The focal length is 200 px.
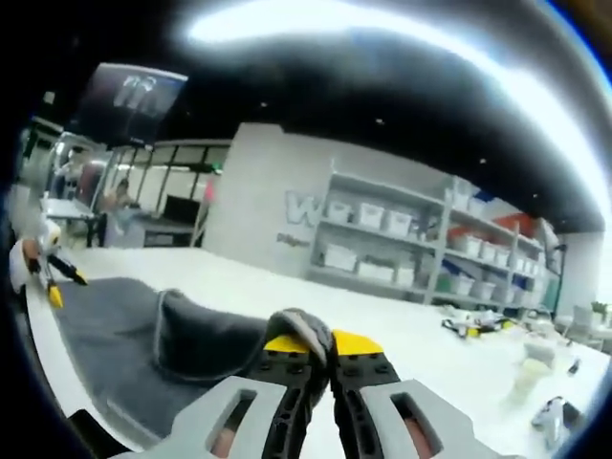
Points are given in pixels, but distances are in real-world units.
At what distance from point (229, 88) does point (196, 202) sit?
2.05m

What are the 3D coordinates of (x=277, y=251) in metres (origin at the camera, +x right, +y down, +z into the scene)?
(-0.586, 0.180, 2.869)

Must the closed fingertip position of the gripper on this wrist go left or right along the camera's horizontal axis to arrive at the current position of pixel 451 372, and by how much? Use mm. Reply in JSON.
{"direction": "right", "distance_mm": 312}

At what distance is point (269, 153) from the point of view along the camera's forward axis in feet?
9.44

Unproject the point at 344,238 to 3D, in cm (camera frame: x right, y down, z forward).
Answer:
(36.6, 0.2, 284.6)

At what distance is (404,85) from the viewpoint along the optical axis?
1.56 m

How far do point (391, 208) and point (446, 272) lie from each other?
1385 millimetres

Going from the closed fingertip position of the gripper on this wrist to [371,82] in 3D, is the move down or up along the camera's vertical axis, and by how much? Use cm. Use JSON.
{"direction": "up", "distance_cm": 176.2}

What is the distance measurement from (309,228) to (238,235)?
3.485 feet

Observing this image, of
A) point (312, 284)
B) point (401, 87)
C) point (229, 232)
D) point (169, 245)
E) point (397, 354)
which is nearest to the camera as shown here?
point (397, 354)

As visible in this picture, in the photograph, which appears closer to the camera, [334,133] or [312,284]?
[312,284]

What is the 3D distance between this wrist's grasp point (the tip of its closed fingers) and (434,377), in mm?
404

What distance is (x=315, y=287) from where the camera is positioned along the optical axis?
1036 mm

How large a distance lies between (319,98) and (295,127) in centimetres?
79.5

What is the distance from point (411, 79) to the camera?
4.715 feet

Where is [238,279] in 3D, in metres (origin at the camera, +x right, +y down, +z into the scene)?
(-0.336, 0.173, 0.795)

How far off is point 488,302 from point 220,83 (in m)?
5.00

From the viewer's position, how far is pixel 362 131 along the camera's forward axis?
260.9cm

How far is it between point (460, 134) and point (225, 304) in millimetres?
2946

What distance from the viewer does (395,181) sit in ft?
9.29

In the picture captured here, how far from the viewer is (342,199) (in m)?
2.82

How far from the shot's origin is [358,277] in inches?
92.31

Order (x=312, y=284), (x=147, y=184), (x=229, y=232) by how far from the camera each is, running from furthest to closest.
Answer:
(x=147, y=184) > (x=229, y=232) > (x=312, y=284)

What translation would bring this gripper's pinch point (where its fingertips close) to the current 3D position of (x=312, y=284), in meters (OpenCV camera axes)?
(-0.046, 0.193, 0.952)

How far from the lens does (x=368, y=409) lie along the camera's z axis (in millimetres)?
46

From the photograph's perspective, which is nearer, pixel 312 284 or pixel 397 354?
pixel 397 354

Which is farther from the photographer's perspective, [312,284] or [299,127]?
[299,127]
